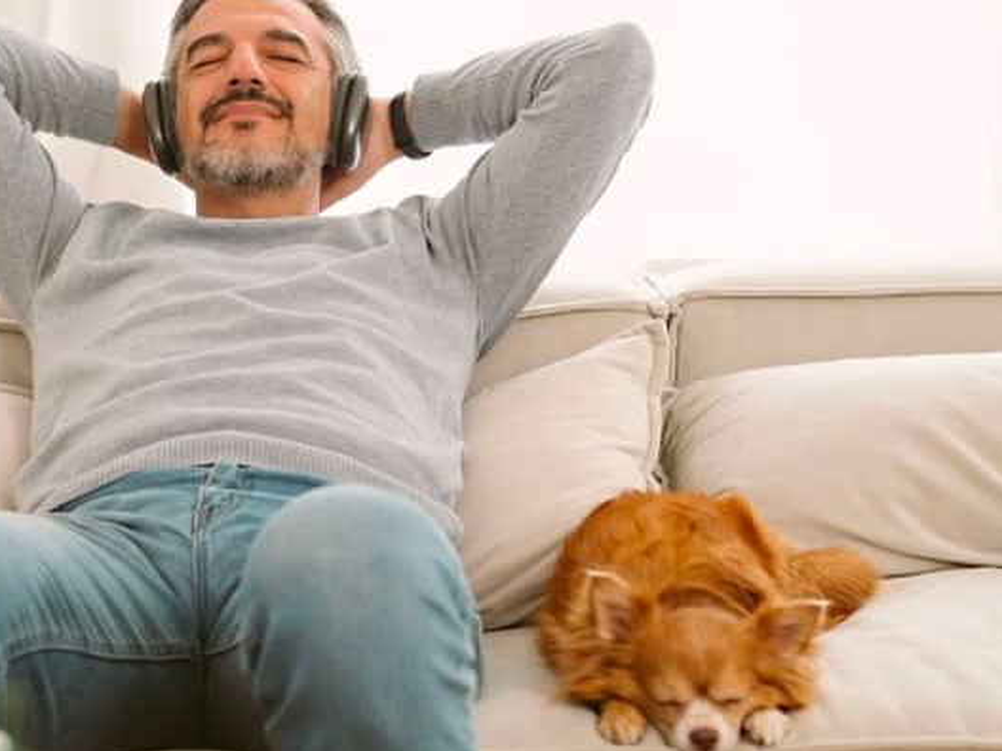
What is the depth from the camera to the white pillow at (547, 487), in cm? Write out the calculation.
Edge pixels: (659, 321), (485, 627)
Physical span across the view ≈ 40.0 cm
Apparent span = √((659 − 485)² + (627 − 321)²) = 352 px
Focal length ≈ 1500 px
Distance = focal length × physical span ÷ apparent span = 1500 × 40.0 ÷ 352 = 170.5 cm
